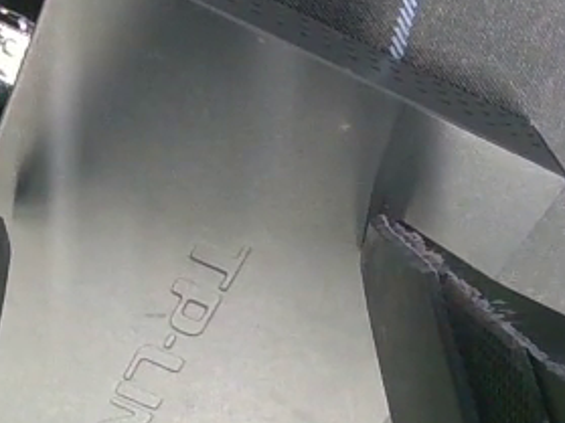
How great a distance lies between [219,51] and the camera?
13.6 cm

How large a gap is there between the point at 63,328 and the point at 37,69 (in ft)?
0.191

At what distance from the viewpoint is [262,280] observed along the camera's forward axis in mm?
160

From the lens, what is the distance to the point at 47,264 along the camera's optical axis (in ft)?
0.522

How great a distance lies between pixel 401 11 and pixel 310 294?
0.194ft

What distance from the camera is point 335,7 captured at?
15.8 centimetres

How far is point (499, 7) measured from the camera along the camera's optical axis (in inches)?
6.20

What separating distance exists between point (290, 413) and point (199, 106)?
0.074 m

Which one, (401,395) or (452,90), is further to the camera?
(452,90)

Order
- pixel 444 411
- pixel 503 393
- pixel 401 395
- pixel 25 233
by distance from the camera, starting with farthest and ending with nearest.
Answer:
pixel 25 233, pixel 401 395, pixel 444 411, pixel 503 393

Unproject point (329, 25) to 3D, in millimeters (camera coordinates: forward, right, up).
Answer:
(159, 9, 38)

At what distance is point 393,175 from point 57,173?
6.3 cm

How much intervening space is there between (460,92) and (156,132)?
2.45 inches

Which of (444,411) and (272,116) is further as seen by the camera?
(272,116)

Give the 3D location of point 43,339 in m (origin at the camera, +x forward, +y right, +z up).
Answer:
(0.169, -0.051, -0.027)

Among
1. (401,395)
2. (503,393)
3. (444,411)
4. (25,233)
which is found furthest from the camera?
(25,233)

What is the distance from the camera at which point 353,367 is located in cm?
17.0

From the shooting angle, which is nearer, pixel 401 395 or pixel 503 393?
pixel 503 393

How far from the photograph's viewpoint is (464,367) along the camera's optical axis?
104 mm

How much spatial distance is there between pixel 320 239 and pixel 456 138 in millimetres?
32

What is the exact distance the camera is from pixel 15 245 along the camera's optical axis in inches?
6.18

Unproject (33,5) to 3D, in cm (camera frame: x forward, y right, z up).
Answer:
(15.7, -5.2, 4.3)

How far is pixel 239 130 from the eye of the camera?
0.144m
